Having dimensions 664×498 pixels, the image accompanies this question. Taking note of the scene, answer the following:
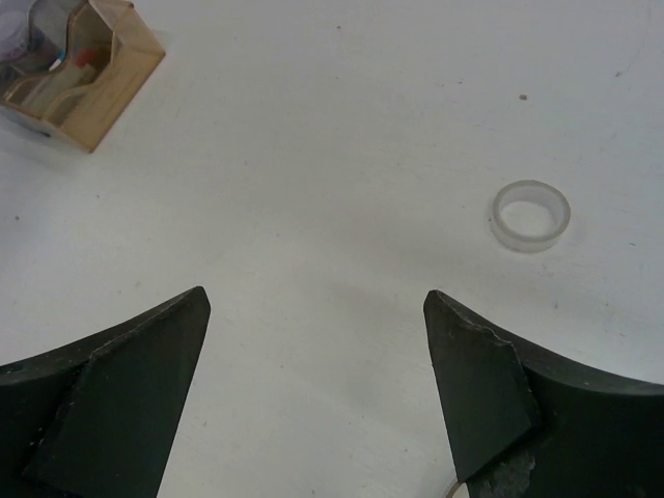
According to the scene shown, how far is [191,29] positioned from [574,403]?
22.34 inches

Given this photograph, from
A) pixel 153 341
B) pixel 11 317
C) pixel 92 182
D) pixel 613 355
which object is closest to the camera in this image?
pixel 153 341

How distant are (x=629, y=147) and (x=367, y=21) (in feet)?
0.903

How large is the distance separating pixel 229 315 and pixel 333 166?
157mm

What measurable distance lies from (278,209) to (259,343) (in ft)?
0.389

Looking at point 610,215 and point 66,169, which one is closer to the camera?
point 610,215

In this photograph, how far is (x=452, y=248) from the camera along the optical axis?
307 millimetres

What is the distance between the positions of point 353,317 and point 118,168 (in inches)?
12.22

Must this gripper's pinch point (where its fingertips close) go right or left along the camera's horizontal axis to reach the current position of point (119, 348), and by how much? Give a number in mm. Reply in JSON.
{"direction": "left", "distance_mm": 41}

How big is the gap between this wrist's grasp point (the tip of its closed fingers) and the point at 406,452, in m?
0.168

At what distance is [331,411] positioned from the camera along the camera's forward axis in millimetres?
285

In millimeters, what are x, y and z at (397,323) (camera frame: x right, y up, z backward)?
(48, -49, -296)

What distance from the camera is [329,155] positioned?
0.369 meters

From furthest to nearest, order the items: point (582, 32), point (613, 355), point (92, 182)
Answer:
point (92, 182) > point (582, 32) > point (613, 355)

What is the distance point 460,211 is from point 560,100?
12.9cm

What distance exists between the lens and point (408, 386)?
0.912ft

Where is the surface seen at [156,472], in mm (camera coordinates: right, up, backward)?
(-47, -58, -108)

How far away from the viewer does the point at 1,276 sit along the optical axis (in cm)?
41.8

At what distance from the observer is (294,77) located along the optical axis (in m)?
0.418

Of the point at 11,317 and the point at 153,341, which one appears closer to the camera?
the point at 153,341

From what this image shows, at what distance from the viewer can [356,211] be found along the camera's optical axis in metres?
0.340

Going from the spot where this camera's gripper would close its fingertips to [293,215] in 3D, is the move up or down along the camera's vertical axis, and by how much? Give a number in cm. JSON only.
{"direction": "up", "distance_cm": 5.1}

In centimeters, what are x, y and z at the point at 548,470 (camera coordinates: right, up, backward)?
(3.7, -3.7, -6.9)

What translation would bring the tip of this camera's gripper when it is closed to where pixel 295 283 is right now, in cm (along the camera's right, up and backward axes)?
(-2.4, -0.6, -18.0)

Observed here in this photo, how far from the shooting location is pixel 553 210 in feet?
0.961

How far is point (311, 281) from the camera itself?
326mm

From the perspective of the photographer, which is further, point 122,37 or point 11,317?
point 122,37
